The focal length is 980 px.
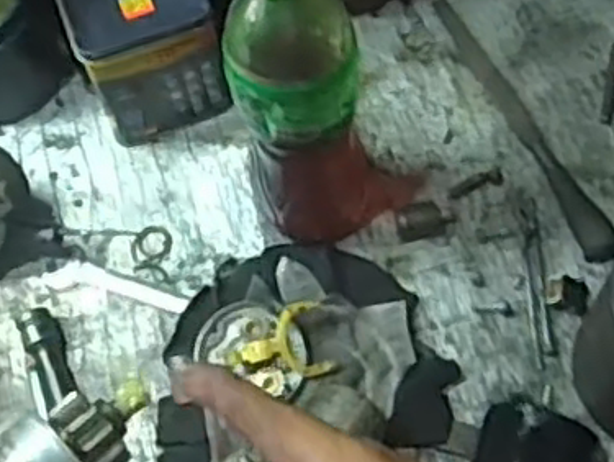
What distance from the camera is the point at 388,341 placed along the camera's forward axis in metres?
0.668

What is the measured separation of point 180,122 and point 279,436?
0.385 metres

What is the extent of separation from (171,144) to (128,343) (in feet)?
0.512

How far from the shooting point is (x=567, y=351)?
67.2 centimetres

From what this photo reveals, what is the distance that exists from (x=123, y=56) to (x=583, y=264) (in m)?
0.352

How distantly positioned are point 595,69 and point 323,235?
26.3 cm

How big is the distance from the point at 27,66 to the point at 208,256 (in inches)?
7.81

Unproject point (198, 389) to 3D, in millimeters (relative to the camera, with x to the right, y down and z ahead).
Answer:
(-44, 64, 422)

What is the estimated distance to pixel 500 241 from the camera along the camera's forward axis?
0.703 meters

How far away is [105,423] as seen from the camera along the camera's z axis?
387mm

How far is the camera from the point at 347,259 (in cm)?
71.8

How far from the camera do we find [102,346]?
2.276 ft

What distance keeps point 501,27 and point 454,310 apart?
0.833 ft

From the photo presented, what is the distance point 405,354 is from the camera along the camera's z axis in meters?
0.661

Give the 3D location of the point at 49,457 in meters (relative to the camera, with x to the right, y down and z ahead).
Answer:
(-0.092, 0.080, 0.372)

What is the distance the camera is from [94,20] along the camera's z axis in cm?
65.9

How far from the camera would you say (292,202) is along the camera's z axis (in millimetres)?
666

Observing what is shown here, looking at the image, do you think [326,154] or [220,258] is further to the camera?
[220,258]

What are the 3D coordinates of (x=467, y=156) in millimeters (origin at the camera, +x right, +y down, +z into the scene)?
(123, -57, 743)
